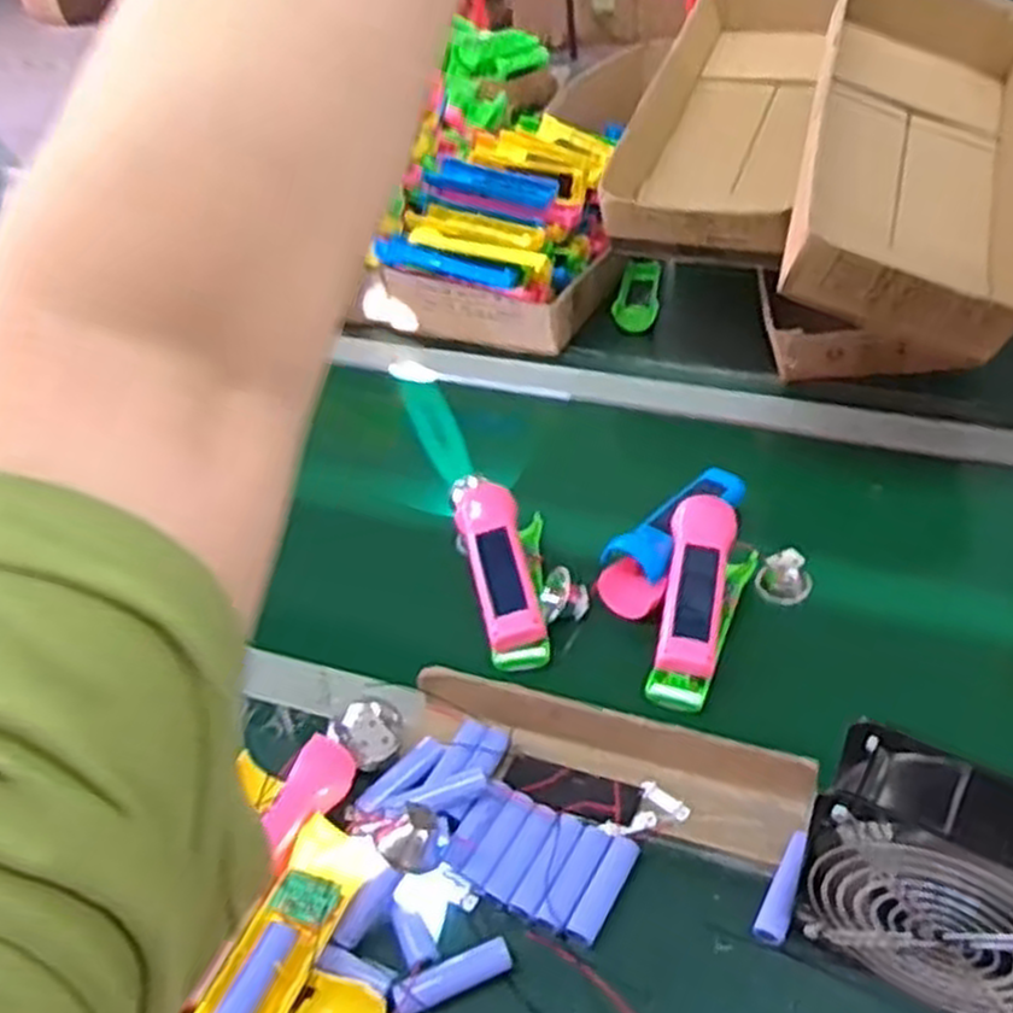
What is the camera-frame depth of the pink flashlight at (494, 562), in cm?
76.6
